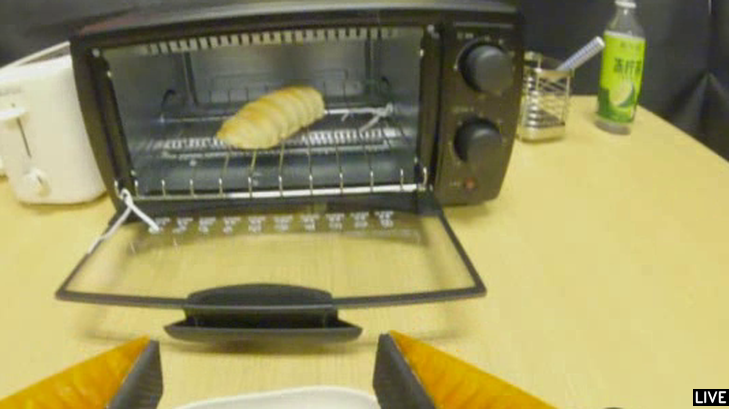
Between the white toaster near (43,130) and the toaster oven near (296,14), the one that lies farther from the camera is the white toaster.
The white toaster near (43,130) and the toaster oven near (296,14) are 26 cm apart.
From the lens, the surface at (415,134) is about 33 cm away.
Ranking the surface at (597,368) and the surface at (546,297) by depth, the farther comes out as the surface at (546,297).
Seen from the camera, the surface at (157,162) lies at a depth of 36 cm.
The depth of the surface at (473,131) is 31 cm.
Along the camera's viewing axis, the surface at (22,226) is 33 cm out.
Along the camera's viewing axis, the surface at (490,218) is 36 cm out.
